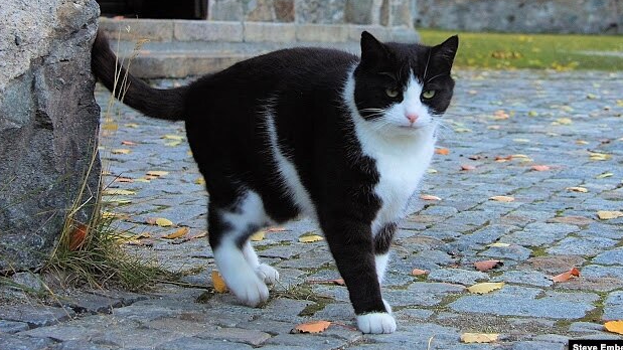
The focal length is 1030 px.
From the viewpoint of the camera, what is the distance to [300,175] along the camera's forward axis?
11.4 feet

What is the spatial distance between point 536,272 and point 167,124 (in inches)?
191

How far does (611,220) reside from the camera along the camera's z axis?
16.5 feet

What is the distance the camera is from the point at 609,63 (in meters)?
15.5

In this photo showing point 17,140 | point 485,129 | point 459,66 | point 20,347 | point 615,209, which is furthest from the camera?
point 459,66

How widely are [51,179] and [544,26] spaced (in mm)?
26576

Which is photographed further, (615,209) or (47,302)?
(615,209)

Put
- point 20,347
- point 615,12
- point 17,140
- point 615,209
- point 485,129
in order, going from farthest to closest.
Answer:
point 615,12 → point 485,129 → point 615,209 → point 17,140 → point 20,347

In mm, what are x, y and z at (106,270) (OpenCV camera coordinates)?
(-724, 336, 3642)

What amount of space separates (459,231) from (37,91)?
7.07ft

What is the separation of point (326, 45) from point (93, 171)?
26.3ft

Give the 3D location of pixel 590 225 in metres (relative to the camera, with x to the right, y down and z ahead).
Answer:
(1.32, 0.24, 4.90)

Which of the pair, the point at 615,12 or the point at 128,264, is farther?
the point at 615,12

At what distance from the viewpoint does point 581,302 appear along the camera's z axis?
3.59 metres

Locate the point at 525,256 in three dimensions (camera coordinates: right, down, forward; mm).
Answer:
(892, 341, 4293)

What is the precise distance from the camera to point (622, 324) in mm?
3247

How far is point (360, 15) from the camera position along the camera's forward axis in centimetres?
1281

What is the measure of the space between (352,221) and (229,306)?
0.57 m

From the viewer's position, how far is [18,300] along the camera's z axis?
330 centimetres

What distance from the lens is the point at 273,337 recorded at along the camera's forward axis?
3.13 m

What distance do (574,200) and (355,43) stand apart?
685 cm

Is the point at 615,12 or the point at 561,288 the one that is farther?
the point at 615,12

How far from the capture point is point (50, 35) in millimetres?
3474
